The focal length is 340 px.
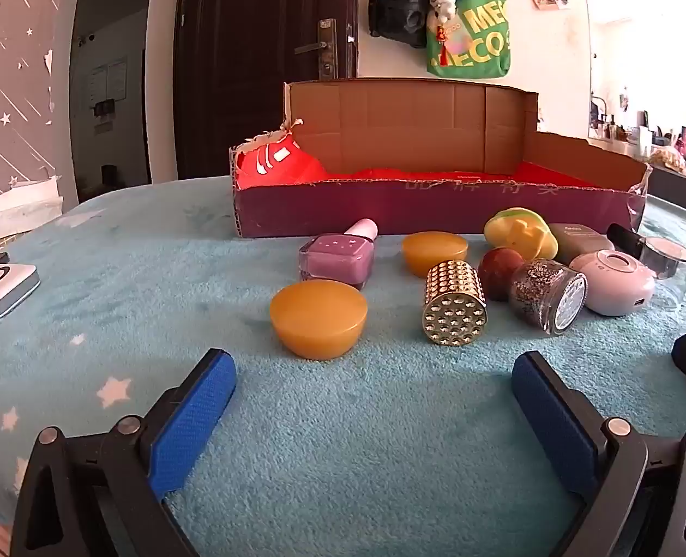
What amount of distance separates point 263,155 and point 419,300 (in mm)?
218

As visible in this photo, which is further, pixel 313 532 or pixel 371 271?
pixel 371 271

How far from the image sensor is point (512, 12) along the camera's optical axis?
905mm

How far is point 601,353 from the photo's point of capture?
106 millimetres

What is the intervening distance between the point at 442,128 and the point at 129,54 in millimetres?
4509

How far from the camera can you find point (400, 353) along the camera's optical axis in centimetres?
12.3

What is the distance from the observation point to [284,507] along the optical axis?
0.069 metres

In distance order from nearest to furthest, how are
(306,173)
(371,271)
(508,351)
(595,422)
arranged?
1. (595,422)
2. (508,351)
3. (371,271)
4. (306,173)

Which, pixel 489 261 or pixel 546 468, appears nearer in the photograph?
pixel 546 468

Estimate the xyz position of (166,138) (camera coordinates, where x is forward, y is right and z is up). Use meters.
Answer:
(1.281, -0.818, 0.616)

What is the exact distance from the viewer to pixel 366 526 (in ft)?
0.209

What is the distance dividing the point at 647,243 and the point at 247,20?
125.7cm

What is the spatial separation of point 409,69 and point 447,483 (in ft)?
4.386

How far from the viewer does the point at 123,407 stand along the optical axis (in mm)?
94

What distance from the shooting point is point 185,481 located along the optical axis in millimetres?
72

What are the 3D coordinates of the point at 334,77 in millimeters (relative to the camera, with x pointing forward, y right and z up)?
(869, -35, 593)

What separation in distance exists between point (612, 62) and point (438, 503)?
1.782 m

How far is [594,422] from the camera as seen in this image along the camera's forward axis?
0.058 meters

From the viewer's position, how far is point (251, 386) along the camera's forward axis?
10.9 centimetres

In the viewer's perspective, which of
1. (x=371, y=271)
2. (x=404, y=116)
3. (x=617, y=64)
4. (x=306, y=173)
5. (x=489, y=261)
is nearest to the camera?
(x=489, y=261)

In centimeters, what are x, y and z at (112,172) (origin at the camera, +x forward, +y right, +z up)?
(343.6, -300.7, 128.9)

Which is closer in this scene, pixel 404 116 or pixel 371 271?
pixel 371 271

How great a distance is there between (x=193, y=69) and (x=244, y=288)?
4.358 feet
